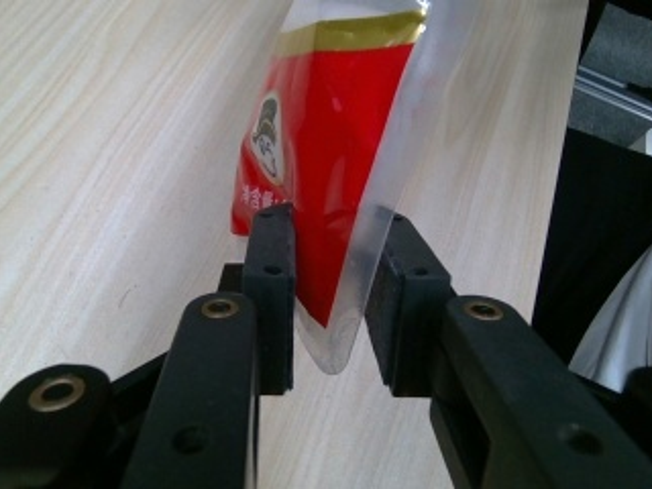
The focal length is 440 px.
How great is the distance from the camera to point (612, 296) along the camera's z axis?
317mm

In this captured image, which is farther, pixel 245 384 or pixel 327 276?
pixel 327 276

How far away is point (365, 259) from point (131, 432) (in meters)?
0.056

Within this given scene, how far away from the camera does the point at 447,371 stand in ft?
0.258

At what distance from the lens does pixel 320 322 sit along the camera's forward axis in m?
0.105

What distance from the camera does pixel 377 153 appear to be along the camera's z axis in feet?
0.300

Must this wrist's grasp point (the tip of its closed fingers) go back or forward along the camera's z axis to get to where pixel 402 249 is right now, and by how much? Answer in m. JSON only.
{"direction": "back", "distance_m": 0.019}

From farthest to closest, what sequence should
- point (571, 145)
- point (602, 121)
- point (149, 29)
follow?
point (602, 121) > point (571, 145) > point (149, 29)

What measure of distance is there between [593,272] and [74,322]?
0.335 m

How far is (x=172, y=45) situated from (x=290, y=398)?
20.3cm

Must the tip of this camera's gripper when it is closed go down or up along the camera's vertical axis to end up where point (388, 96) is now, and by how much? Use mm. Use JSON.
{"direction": "up", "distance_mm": 37}

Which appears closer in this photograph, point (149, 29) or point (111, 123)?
point (111, 123)

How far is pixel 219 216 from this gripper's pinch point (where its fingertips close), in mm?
115

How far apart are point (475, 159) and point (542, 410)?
21.8 cm

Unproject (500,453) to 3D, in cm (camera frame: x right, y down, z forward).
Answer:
(2.2, 2.7, 5.7)

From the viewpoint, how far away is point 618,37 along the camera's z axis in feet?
4.402

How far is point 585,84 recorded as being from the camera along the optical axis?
4.008 ft

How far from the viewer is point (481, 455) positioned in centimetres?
6.9

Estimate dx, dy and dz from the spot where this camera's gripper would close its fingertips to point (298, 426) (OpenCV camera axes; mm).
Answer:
(-14, 68, 69)

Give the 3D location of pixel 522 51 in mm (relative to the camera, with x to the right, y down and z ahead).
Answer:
(129, -127, 298)

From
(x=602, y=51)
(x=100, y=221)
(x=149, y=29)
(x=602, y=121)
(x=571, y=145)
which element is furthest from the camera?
(x=602, y=51)

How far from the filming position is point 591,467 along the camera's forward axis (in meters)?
0.048

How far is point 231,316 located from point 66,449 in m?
0.031

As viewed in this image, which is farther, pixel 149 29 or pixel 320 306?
pixel 149 29

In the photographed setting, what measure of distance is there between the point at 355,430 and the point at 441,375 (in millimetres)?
120

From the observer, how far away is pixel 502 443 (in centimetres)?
5.7

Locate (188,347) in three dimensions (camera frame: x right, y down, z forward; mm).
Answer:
(-21, 16, 66)
